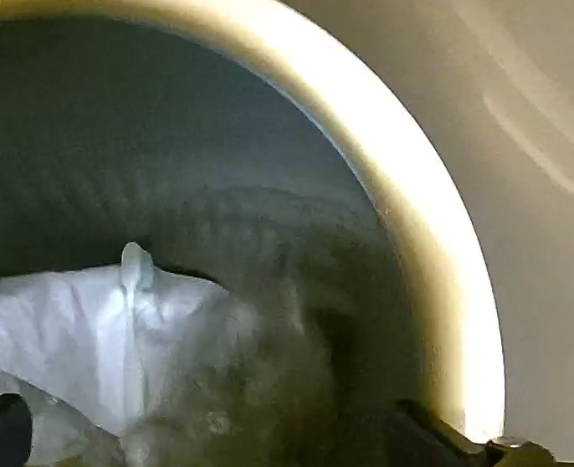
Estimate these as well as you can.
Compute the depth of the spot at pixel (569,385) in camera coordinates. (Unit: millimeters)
It's 201 mm away.
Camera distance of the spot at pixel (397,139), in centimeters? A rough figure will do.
Roughly 17 cm from the viewpoint.
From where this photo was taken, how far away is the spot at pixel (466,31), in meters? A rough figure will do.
It's about 0.17 m away.
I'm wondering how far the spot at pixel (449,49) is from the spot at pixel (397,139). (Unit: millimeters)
About 39 mm.
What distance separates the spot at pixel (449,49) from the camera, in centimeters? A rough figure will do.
Its depth is about 18 cm.
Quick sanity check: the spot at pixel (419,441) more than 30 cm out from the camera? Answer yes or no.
No.
